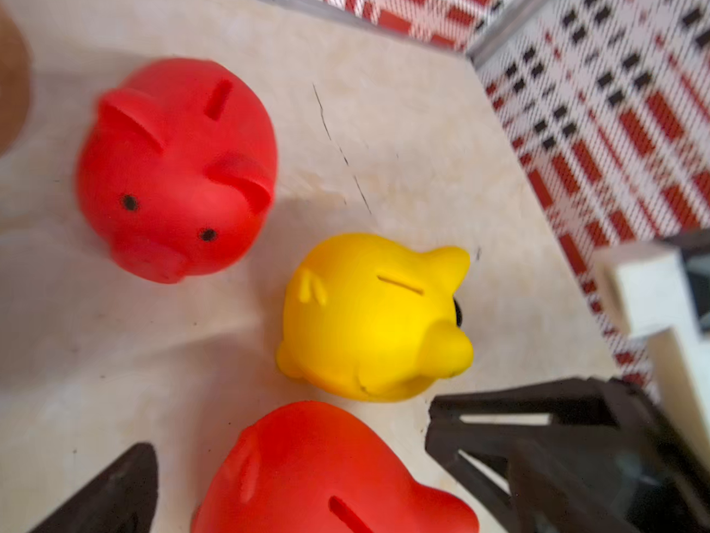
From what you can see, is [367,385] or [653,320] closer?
[653,320]

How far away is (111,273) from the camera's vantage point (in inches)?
8.57

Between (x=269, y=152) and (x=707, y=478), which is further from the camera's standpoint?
(x=269, y=152)

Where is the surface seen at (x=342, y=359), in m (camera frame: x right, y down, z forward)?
(-0.008, 0.049, 0.210)

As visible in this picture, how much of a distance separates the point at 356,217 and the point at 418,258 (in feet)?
0.442

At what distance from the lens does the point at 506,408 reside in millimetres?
199

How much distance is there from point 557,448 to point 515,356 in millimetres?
272

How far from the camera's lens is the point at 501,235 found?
49.7 cm

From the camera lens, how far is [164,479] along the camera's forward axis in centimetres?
20.0

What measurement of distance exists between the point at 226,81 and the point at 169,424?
185 millimetres

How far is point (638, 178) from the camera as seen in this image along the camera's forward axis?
55.8cm

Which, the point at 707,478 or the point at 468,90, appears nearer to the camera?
the point at 707,478

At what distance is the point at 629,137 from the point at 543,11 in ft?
0.785

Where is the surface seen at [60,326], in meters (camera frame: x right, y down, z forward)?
(-0.164, 0.031, 0.194)

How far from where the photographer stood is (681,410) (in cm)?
15.3

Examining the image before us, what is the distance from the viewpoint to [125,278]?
0.726 feet

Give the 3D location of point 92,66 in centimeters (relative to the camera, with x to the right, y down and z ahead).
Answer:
(-19.5, -13.9, 25.4)

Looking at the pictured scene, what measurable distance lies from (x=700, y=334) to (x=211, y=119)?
0.713 feet

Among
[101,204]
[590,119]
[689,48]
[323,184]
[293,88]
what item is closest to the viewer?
[101,204]

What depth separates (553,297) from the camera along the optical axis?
1.688 feet

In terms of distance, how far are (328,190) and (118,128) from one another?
0.685 ft

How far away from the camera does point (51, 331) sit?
0.192 metres

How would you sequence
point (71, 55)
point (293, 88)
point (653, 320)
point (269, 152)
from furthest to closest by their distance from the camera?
point (293, 88)
point (71, 55)
point (269, 152)
point (653, 320)
